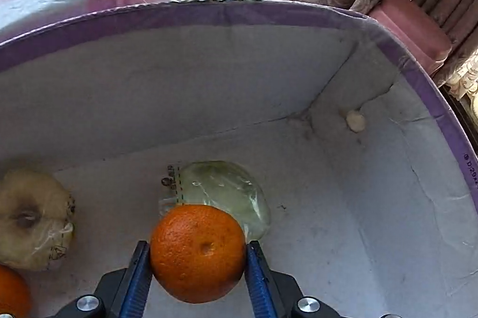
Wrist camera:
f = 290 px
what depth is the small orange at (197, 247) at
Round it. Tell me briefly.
In camera coordinates, the small orange at (197, 247) has a depth of 10 centimeters.

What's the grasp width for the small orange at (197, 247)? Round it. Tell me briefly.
The small orange at (197, 247) is approximately 4 centimeters in width.

